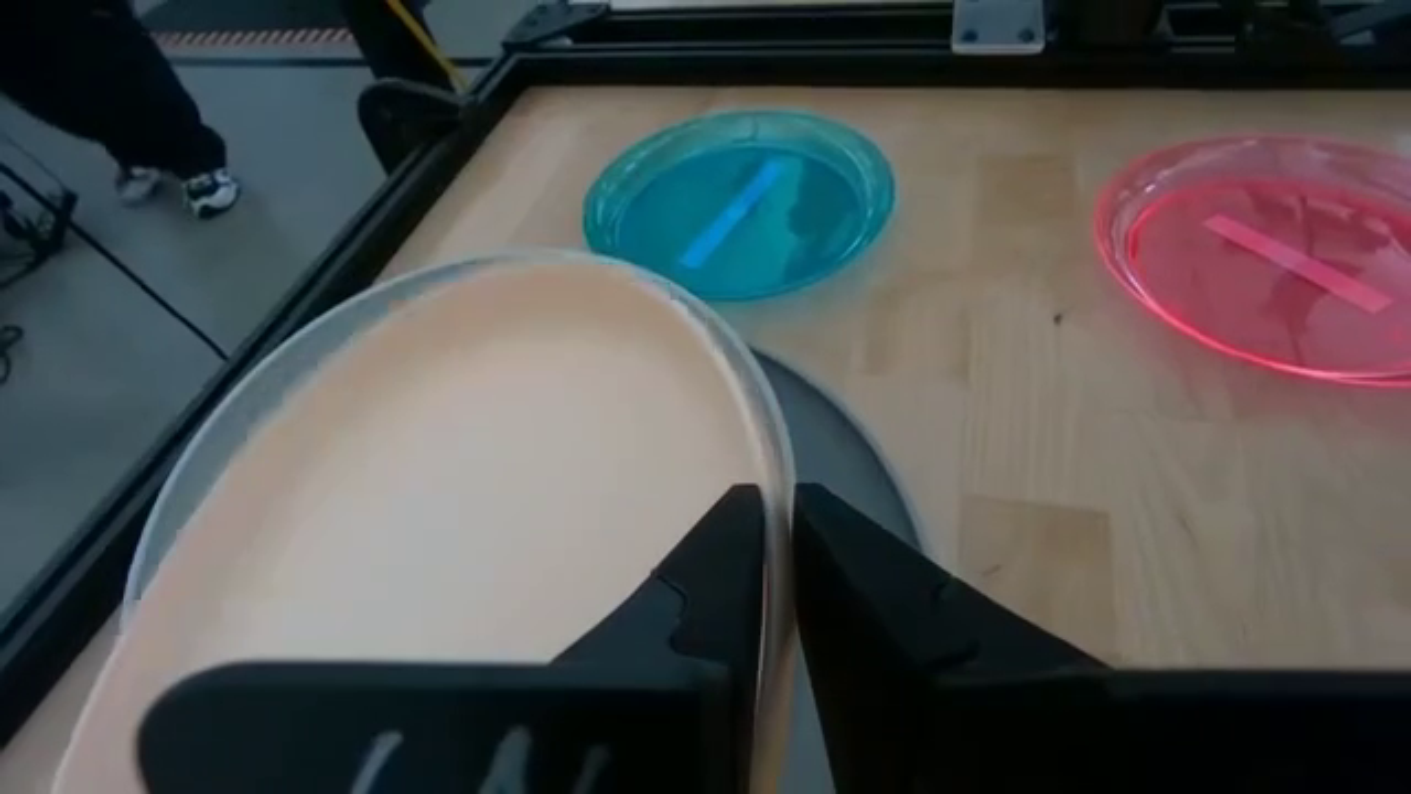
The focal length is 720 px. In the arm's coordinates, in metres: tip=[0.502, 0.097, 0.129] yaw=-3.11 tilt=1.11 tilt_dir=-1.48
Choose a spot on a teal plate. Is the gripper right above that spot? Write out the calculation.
Teal plate: pixel (739, 199)
Going straight down, the gripper lands at: (802, 771)
Offset right in the image ≈ -0.007 m
Offset up in the image ≈ 0.272 m
Image right, in the arm's axes = (cos(yaw), sin(yaw)) = (cos(-3.11), sin(-3.11)) = (-1.000, -0.032)
Image up, in the arm's axes = (-sin(yaw), cos(yaw)) = (0.032, -1.000)
Move = offset right · image right + offset up · image up = -0.007 · (-1.000, -0.032) + 0.272 · (0.032, -1.000) = (0.016, -0.272) m
Target = tip + move = (0.502, 0.097) + (0.016, -0.272) = (0.518, -0.175) m
Distance to move = √(0.016² + (-0.272)²) = 0.272 m
Lined up (within 0.02 m)? 0.272 ≥ 0.02, so no
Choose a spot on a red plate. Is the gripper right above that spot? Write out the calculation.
Red plate: pixel (1277, 252)
Going straight down, the gripper lands at: (802, 771)
Offset right in the image ≈ 0.220 m
Offset up in the image ≈ 0.193 m
Image right, in the arm's axes = (cos(yaw), sin(yaw)) = (cos(-3.11), sin(-3.11)) = (-1.000, -0.032)
Image up, in the arm's axes = (-sin(yaw), cos(yaw)) = (0.032, -1.000)
Move = offset right · image right + offset up · image up = 0.220 · (-1.000, -0.032) + 0.193 · (0.032, -1.000) = (-0.214, -0.200) m
Target = tip + move = (0.502, 0.097) + (-0.214, -0.200) = (0.288, -0.103) m
Distance to move = √((-0.214)² + (-0.200)²) = 0.293 m
Lined up (within 0.02 m)? 0.293 ≥ 0.02, so no
